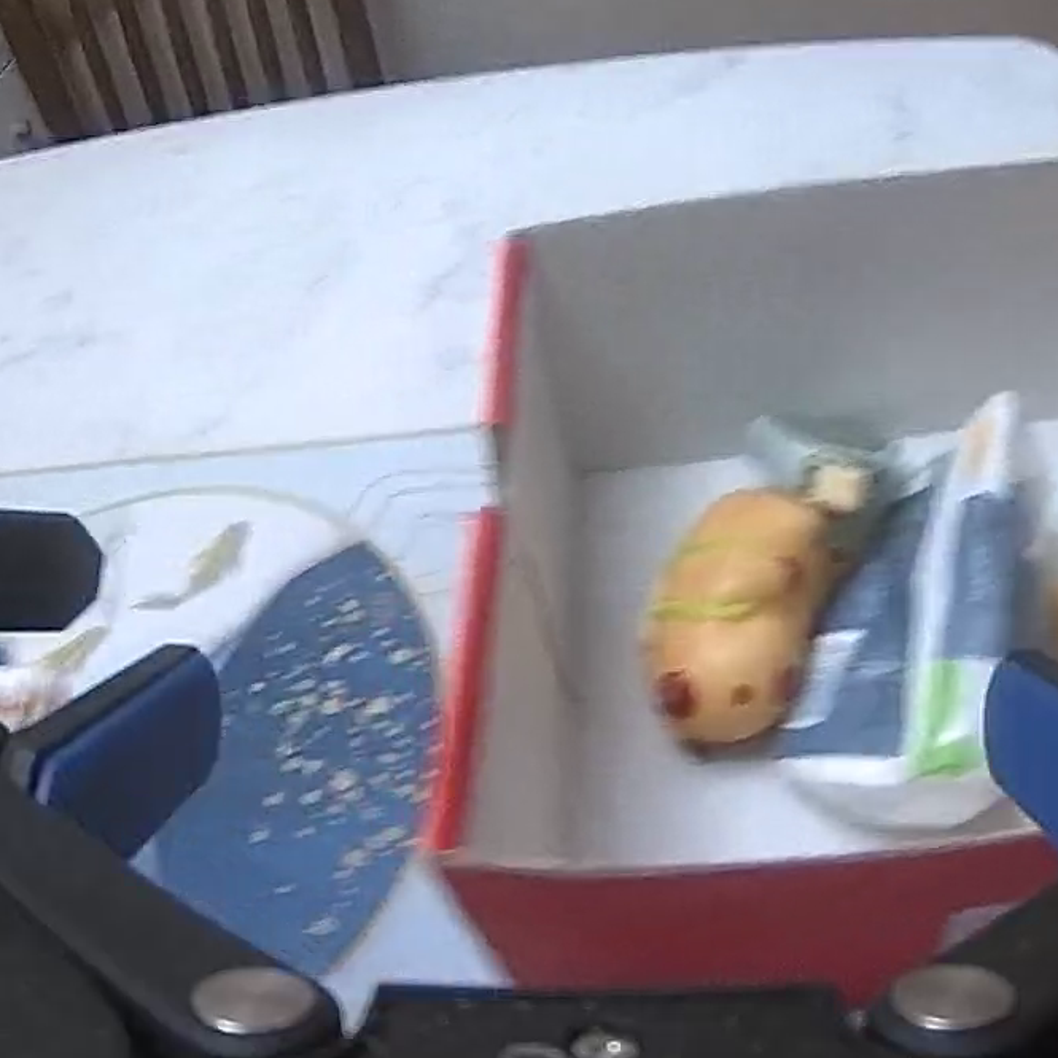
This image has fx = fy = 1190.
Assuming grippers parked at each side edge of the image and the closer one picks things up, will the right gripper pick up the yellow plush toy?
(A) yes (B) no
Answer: A
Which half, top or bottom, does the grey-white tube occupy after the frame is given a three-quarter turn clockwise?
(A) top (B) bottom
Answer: A
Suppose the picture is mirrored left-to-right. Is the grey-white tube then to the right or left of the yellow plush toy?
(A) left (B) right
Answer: A
